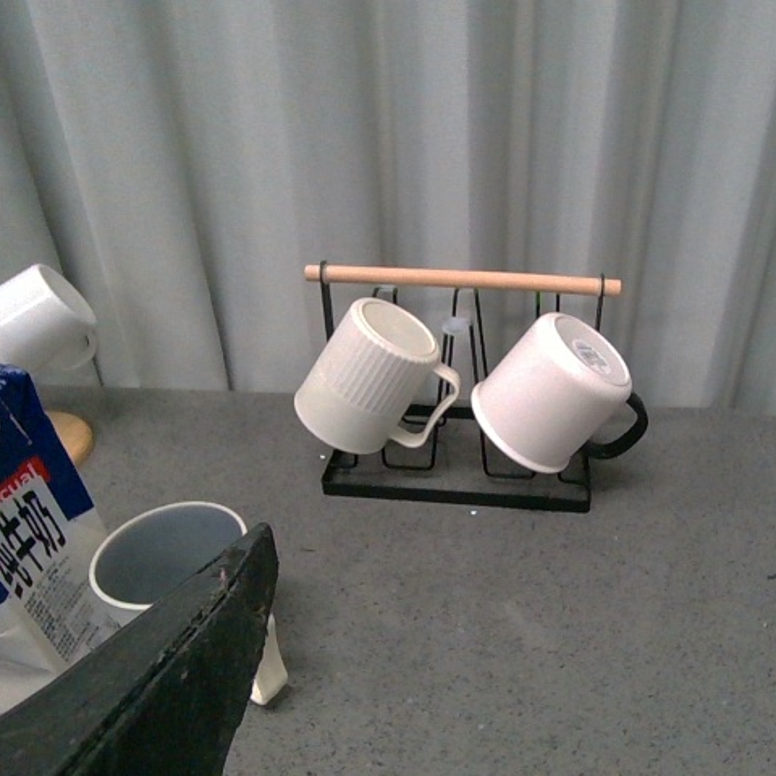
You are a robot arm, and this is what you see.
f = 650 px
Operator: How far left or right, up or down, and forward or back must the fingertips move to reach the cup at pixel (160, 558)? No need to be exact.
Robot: Roughly 20 centimeters to the left, 21 centimeters down and 21 centimeters forward.
